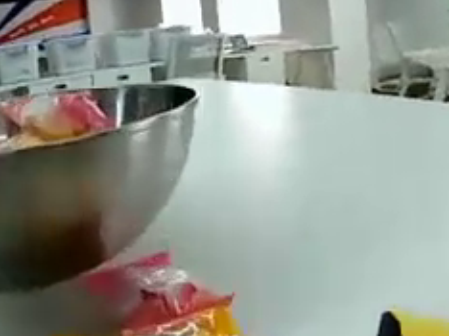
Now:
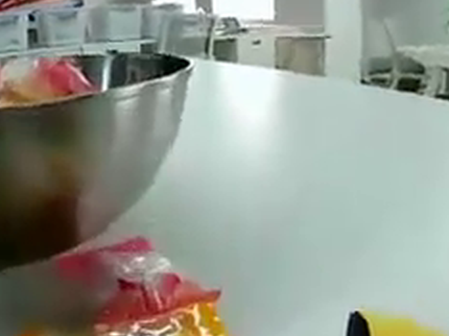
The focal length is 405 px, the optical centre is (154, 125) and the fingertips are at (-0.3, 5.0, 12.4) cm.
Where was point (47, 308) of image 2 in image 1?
[76, 319]
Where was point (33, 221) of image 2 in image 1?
[58, 246]
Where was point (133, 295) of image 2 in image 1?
[155, 303]
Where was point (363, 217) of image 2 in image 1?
[371, 222]
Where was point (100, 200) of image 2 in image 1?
[120, 223]
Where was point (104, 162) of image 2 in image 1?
[122, 189]
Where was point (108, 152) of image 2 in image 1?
[125, 180]
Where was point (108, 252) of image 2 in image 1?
[132, 267]
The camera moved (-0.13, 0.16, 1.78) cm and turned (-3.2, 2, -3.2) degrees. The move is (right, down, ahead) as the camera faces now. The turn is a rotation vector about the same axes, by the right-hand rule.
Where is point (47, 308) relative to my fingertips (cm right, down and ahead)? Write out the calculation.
In image 1: (76, 319)
Lens distortion: too large to triangulate
Depth by eye ≈ 15.2 cm
Right of the camera ≈ -4.5 cm
Down from the camera ≈ 7.6 cm
Offset = (right, down, depth) − fingertips = (-4.5, 7.6, 15.2) − (-0.3, 5.0, 12.4) = (-4.2, 2.6, 2.8) cm
Would the fingertips close on that exact spot? no
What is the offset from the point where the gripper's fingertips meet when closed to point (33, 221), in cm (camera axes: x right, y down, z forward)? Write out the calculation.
In image 1: (58, 246)
Lens distortion: too large to triangulate
Depth by eye ≈ 13.2 cm
Right of the camera ≈ -4.2 cm
Down from the camera ≈ 3.3 cm
Offset = (right, down, depth) − fingertips = (-4.2, 3.3, 13.2) − (-0.3, 5.0, 12.4) = (-3.9, -1.7, 0.8) cm
Would the fingertips close on that exact spot? maybe
